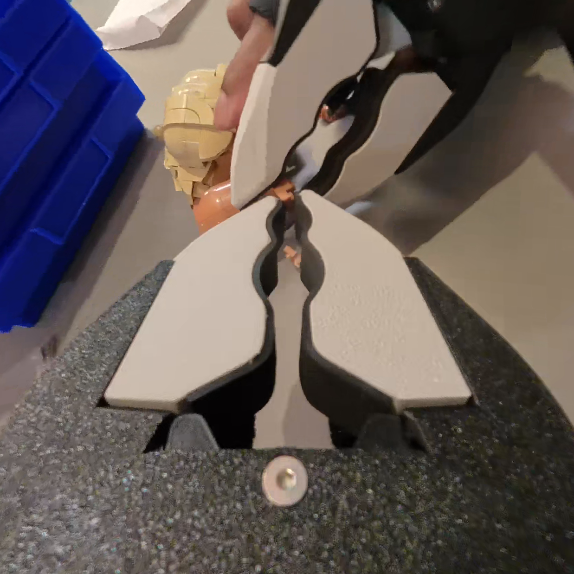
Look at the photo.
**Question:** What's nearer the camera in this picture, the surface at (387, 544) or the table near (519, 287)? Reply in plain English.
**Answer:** Of the surface at (387, 544) and the table near (519, 287), the one in front from the camera's view is the surface at (387, 544).

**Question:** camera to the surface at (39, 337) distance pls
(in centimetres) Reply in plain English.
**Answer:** The estimated depth of the surface at (39, 337) from the camera is 26.6 centimetres.

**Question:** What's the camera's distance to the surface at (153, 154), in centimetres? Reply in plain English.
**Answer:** Along the camera's viewing axis, the surface at (153, 154) is 30.2 centimetres out.

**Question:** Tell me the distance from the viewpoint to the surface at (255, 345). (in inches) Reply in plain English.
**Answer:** The surface at (255, 345) sits 3.0 inches from the camera.

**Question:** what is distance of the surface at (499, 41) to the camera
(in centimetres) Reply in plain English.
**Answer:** The distance between the lens and the surface at (499, 41) is 13.7 centimetres.

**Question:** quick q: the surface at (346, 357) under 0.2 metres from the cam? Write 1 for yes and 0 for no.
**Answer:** 1

